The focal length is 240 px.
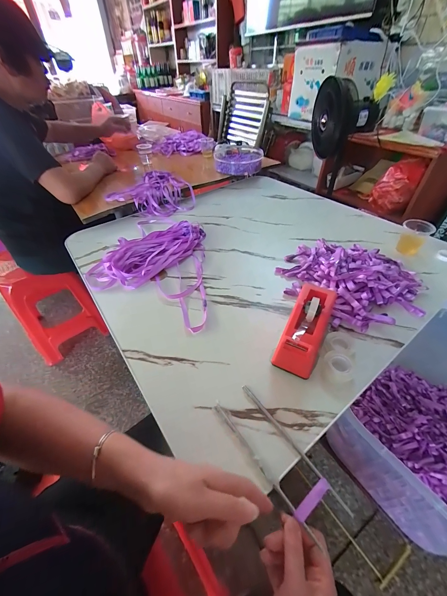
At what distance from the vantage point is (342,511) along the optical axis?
0.812 metres

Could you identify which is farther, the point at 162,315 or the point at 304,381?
the point at 162,315

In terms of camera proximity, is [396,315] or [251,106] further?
[251,106]

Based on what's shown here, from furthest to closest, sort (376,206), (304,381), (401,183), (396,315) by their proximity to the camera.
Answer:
(376,206), (401,183), (396,315), (304,381)

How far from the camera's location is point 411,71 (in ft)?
5.000

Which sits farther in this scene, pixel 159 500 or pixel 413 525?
pixel 413 525

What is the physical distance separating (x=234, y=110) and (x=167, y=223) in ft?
7.475

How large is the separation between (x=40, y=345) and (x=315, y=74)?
7.212 feet

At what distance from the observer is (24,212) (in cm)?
83.8

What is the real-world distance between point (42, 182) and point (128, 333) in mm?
721

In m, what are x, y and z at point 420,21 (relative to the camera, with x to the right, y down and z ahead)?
(1.120, -1.574, 1.367)

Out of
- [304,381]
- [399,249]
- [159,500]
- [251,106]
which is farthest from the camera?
[251,106]

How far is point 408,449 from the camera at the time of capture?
56.7 cm

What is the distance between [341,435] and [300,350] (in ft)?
1.529

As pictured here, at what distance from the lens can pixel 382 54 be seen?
142.2 cm

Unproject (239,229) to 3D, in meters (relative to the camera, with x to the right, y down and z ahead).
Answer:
(0.048, -0.211, 0.743)

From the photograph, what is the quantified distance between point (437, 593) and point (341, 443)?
1.810 ft

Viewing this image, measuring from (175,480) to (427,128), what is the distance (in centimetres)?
176.2

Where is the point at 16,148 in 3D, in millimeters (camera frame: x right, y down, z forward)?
(-636, -460, 738)

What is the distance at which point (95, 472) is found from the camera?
24.0 cm

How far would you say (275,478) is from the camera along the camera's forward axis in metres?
0.286

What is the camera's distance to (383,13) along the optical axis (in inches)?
58.37

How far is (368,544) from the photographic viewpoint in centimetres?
75.7
